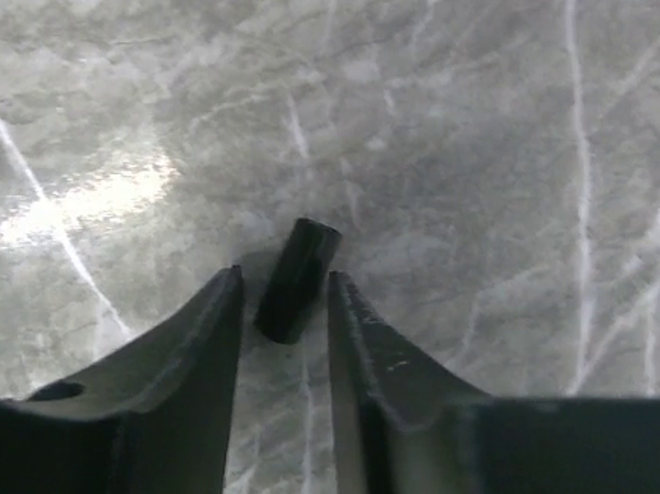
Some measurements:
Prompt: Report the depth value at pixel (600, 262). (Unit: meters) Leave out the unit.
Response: 0.163

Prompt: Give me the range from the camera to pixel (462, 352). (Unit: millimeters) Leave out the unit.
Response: 163

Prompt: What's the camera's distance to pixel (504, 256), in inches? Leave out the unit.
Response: 6.3

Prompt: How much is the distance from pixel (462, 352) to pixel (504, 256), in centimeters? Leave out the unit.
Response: 2.8

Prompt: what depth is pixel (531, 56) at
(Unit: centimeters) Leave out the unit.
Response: 15.2

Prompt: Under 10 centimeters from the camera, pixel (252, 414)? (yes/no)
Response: no

